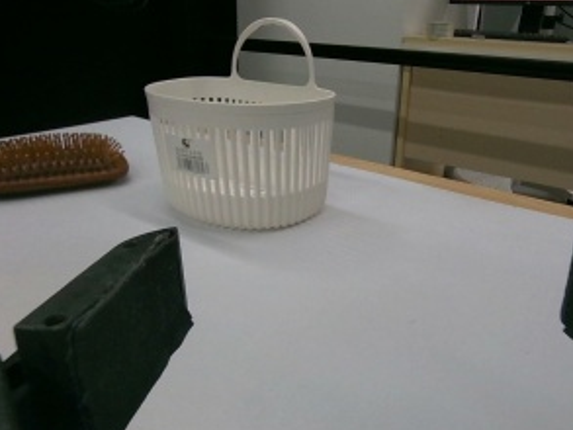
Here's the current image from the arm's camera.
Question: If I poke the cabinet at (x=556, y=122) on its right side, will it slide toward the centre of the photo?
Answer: Yes

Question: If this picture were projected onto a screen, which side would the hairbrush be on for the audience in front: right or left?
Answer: Left

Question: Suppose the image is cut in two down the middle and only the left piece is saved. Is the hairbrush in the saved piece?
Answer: Yes

